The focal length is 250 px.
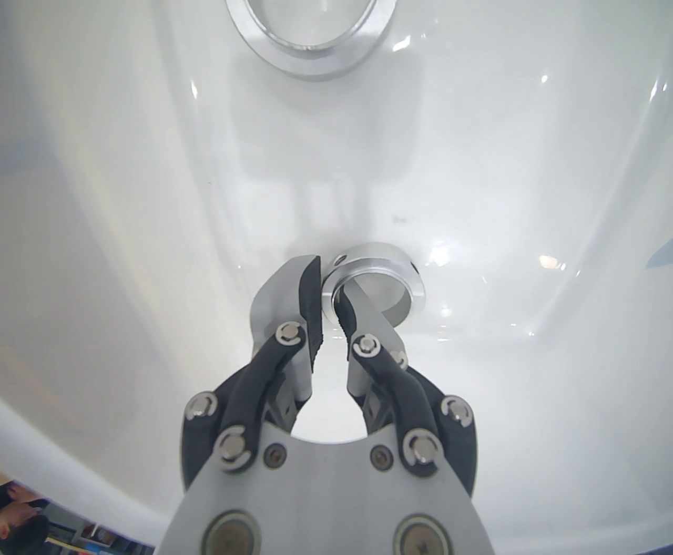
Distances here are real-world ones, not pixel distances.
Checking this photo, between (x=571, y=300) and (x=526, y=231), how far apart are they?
0.182 feet

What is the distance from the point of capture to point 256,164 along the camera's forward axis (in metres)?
0.101

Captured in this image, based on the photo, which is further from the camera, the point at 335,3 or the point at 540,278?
the point at 540,278

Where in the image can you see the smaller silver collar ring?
(377,262)

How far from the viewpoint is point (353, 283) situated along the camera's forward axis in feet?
0.404

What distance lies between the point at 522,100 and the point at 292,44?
3.13 inches

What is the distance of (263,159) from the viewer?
10.0cm

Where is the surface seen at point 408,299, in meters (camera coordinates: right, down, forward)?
(0.039, 0.009, 0.122)

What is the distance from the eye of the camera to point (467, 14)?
0.070m

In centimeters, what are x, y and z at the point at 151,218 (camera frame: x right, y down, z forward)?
(-8.5, -3.0, 11.8)

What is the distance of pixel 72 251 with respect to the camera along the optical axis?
0.113m

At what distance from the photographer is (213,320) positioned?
153 millimetres

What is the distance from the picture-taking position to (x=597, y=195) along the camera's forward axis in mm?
97

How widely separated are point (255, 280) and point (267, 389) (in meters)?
0.073

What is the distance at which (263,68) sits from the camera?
8.3cm

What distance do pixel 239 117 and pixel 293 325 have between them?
0.080m

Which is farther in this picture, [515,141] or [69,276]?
[69,276]

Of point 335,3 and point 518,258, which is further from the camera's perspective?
point 518,258
